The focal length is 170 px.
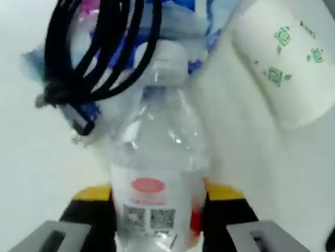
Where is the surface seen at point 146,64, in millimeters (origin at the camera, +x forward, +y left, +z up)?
(92, 11, 34)

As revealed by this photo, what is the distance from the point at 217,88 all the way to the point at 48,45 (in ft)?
0.444

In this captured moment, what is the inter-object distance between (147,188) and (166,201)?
0.42 inches

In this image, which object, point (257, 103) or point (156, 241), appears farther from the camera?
point (257, 103)

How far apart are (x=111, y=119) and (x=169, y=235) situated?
86 mm

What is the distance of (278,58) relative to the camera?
0.084 metres

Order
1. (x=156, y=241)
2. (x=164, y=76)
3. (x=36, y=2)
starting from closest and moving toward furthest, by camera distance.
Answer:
(x=156, y=241) → (x=164, y=76) → (x=36, y=2)

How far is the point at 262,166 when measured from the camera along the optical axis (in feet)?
0.434

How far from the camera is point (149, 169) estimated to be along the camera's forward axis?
80 millimetres

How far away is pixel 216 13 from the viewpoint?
11.8 cm

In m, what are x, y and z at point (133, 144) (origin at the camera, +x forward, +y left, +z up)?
(0.088, 0.018, -0.010)

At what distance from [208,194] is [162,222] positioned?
0.112ft

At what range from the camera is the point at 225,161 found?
13.0 cm

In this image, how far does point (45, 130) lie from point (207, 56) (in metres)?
0.150

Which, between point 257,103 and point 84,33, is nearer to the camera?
point 84,33

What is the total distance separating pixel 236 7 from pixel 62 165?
0.213 metres

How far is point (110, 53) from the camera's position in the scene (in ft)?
0.284

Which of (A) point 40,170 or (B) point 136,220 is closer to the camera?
(B) point 136,220

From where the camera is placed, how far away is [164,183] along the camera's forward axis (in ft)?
0.254

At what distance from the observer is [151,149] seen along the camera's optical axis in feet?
0.283

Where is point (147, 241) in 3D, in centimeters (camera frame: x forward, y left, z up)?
(7.6, 0.9, -6.1)

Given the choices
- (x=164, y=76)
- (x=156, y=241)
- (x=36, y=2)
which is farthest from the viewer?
(x=36, y=2)

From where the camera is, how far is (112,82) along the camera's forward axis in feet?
0.301
